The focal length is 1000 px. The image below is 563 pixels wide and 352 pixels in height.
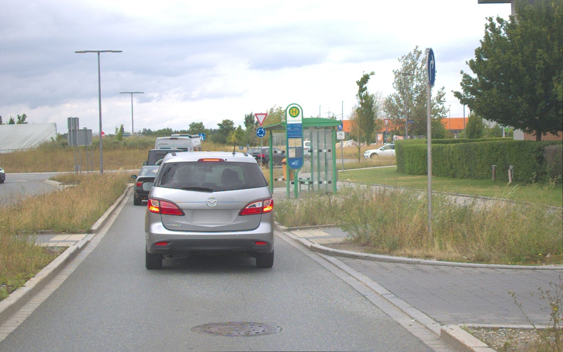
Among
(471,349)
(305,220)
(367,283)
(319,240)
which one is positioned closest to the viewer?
(471,349)

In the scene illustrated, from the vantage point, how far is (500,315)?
9449 millimetres

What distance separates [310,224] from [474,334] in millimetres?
12825

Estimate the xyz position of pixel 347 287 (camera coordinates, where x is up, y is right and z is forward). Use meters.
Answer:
(-1.34, 0.80, 11.85)

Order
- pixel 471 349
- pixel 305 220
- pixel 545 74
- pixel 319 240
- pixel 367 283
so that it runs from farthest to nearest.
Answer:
pixel 545 74, pixel 305 220, pixel 319 240, pixel 367 283, pixel 471 349

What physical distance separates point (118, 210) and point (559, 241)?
16.4 m

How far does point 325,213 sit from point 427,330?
1229 cm

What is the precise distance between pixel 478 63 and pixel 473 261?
2059 cm

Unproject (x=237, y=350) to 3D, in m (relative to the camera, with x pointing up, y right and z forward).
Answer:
(-1.39, -0.33, 7.91)

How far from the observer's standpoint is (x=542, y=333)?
804cm

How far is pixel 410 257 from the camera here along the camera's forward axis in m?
14.7

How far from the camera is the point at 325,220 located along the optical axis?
68.8 ft

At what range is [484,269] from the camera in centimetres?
1284

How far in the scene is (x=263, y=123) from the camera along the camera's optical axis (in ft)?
185

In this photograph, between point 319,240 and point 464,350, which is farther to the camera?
point 319,240

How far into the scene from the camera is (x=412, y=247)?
602 inches

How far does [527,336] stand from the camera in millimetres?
7992

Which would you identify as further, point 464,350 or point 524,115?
point 524,115

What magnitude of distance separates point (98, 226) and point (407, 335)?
12724mm

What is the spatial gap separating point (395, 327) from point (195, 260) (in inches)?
183

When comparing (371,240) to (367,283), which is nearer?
(367,283)

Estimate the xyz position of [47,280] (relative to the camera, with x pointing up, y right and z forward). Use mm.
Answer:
(-1240, -2668, 11576)

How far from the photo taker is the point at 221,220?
12840mm
